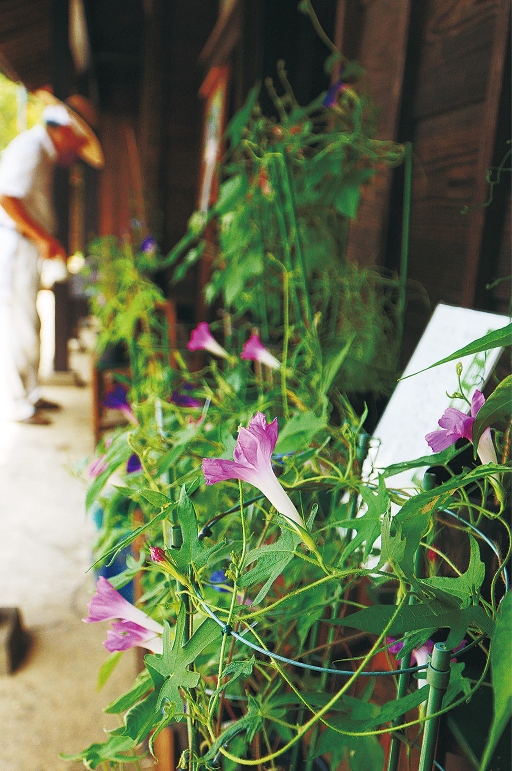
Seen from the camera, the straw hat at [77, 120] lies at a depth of 268.2 centimetres.
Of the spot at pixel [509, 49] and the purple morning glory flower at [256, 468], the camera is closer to the purple morning glory flower at [256, 468].
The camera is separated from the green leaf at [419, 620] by 35.7 centimetres.
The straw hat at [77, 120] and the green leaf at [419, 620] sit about 260.6 centimetres from each other.
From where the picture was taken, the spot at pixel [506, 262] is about 82.3 centimetres away.
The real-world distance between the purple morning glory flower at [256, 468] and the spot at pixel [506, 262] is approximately 51.5 centimetres.
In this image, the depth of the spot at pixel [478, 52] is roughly 88.4 centimetres.
